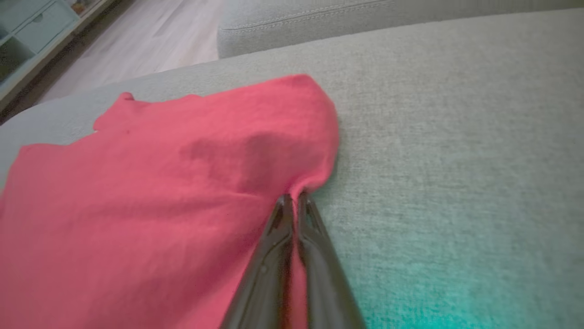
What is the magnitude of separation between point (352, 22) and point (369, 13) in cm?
2.2

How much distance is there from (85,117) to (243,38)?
238 mm

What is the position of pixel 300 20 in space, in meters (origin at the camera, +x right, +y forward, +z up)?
(0.011, 0.307, 0.225)

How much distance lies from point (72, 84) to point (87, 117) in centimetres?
179.8

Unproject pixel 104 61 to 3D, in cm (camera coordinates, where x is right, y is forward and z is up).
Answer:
(-123.8, 142.4, 79.4)

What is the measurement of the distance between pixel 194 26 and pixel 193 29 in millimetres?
41

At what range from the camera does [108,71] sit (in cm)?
132.1

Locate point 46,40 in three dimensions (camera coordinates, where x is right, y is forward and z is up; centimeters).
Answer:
(-163.1, 137.1, 94.2)

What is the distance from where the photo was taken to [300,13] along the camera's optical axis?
303 millimetres

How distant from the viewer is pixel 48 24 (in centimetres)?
136.7

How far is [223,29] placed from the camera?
357 mm

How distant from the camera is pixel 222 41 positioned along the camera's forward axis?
1.196 feet

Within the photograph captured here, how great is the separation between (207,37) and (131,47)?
0.678m

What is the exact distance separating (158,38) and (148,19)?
1.564ft

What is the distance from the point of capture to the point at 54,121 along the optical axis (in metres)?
0.252

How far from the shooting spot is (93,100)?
24.6 cm

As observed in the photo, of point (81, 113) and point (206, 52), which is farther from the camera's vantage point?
point (206, 52)

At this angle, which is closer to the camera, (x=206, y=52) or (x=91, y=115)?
(x=91, y=115)

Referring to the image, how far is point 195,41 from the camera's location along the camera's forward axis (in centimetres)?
113.9

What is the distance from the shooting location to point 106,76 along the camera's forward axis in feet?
4.202
